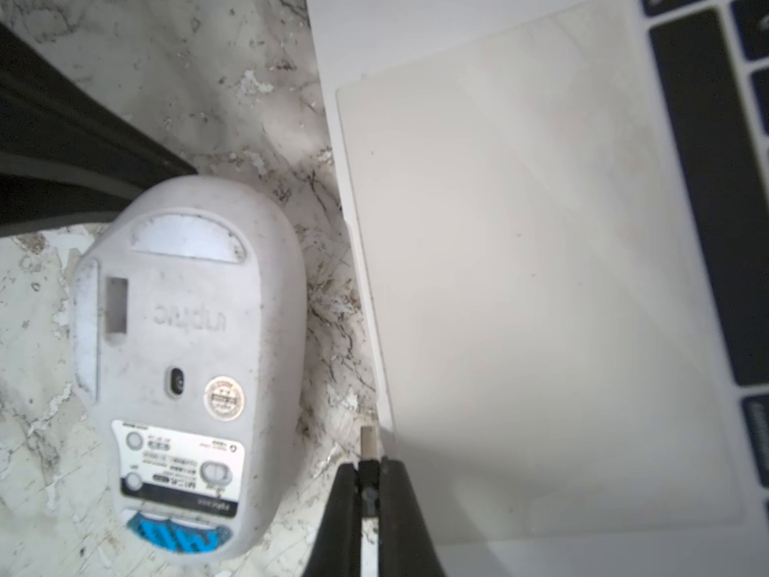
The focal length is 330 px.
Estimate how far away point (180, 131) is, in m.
0.133
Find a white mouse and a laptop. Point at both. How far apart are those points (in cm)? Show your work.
White mouse: pixel (189, 283), depth ≈ 8.6 cm
Laptop: pixel (585, 157), depth ≈ 9.4 cm
Gap across the image ≈ 11.4 cm
Depth gap = 9.4 − 8.6 = 0.8 cm
Distance = √(gap across the image² + depth gap²) = √(11.4² + 0.8²) = 11.4 cm
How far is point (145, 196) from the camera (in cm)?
9.1
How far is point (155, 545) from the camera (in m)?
0.096
